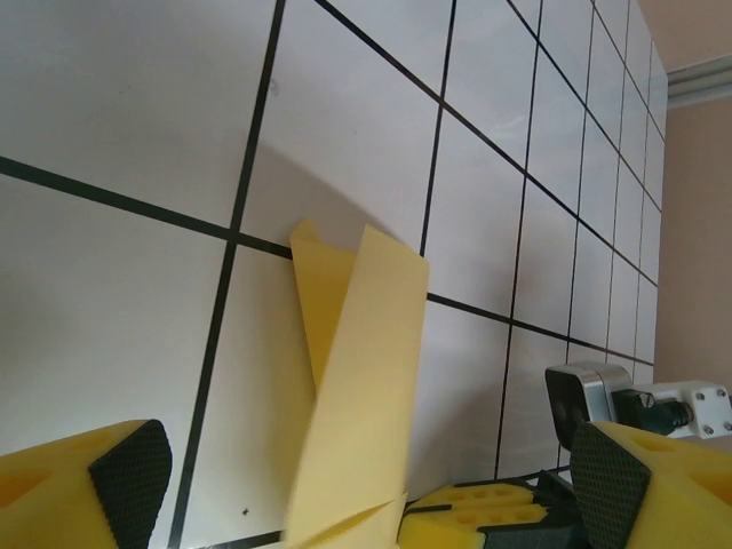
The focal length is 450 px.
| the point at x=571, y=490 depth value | 22 centimeters |
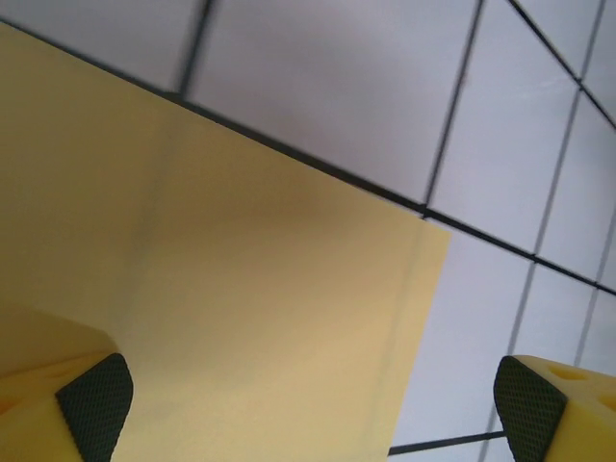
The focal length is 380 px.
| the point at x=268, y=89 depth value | 11 centimeters |
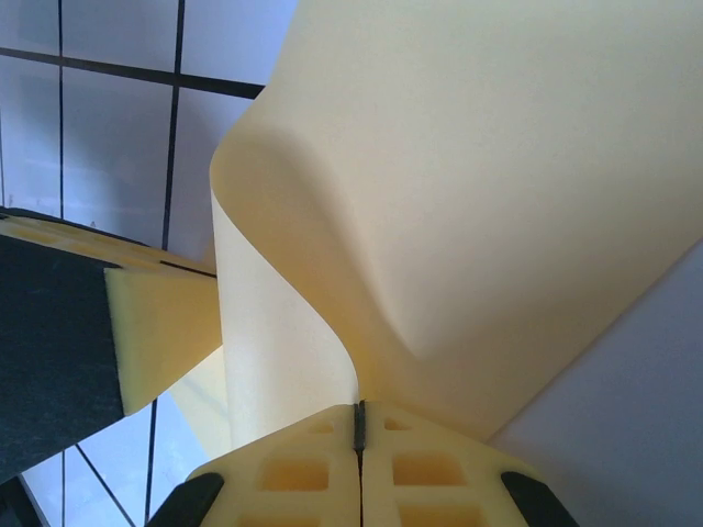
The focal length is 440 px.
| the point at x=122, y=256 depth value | 11 centimeters |
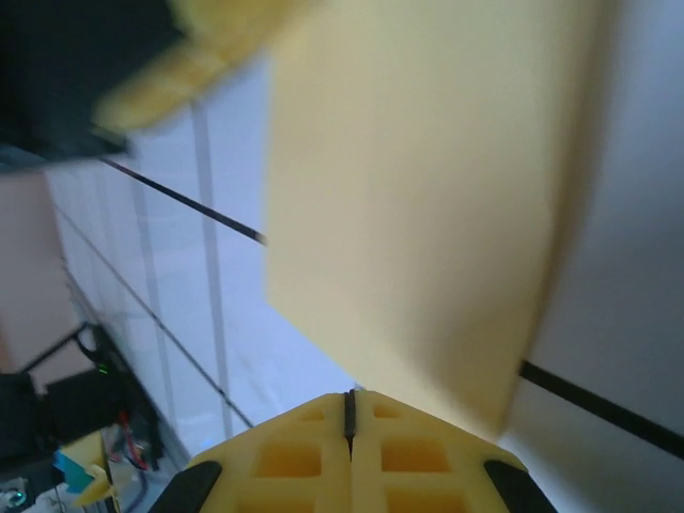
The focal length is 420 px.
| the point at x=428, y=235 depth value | 9 centimeters |
